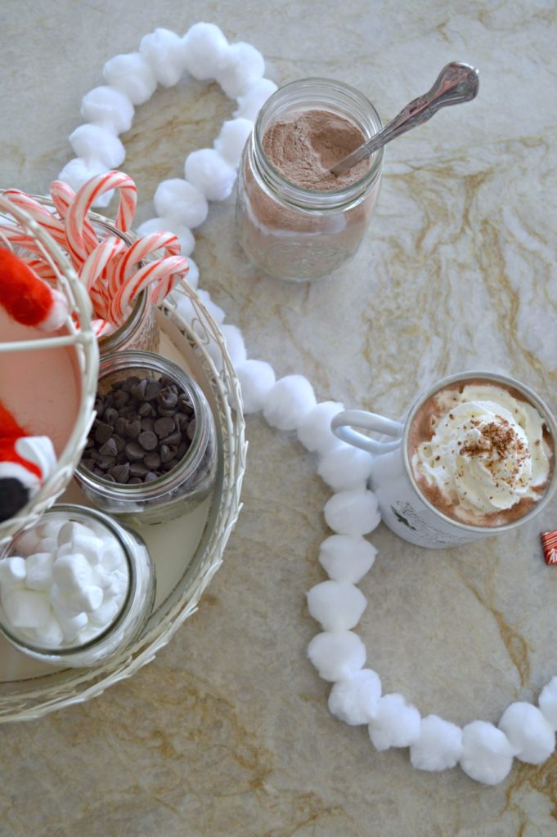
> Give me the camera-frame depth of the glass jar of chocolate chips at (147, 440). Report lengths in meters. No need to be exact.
Close to 0.61 meters.
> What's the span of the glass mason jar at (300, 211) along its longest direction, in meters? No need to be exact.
0.12 meters, roughly.
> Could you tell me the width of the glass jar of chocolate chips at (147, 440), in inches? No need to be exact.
4 inches, roughly.
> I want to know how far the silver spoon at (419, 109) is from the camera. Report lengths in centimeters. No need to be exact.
Its depth is about 64 centimeters.
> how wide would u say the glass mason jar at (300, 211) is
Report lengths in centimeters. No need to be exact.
About 8 centimeters.
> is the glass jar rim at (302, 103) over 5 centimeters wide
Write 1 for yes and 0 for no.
1
